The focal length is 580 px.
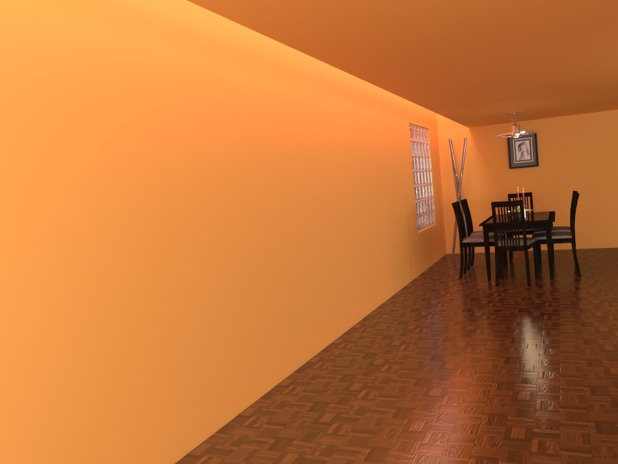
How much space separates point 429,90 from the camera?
425 cm

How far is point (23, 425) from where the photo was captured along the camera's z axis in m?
1.73

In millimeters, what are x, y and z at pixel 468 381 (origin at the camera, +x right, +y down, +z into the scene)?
(831, 775, 3008)

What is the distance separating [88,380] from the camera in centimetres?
197

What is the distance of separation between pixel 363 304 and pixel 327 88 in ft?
5.67

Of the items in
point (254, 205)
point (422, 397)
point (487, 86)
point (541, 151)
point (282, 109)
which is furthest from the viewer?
point (541, 151)

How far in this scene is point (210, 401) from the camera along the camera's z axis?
2624mm

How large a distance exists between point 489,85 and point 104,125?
3.09 meters

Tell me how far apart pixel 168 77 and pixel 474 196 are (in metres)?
6.14

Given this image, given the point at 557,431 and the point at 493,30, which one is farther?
the point at 493,30

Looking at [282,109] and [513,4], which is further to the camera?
[282,109]

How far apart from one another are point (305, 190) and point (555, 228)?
3687mm

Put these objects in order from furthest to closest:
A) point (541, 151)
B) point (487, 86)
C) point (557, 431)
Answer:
point (541, 151) > point (487, 86) > point (557, 431)

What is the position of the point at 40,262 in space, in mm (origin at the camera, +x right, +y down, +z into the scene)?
(-842, 96, 1810)

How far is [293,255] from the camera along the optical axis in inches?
138

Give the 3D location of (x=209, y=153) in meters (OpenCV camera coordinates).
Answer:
(-0.47, -0.37, 2.72)

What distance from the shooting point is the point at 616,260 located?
6.29m

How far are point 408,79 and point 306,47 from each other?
1.26 m

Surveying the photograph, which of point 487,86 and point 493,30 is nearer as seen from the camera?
point 493,30

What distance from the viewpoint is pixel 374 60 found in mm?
3057

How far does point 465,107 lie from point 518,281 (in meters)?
1.76

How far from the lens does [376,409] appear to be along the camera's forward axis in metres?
2.75

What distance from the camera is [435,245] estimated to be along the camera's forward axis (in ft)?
24.3
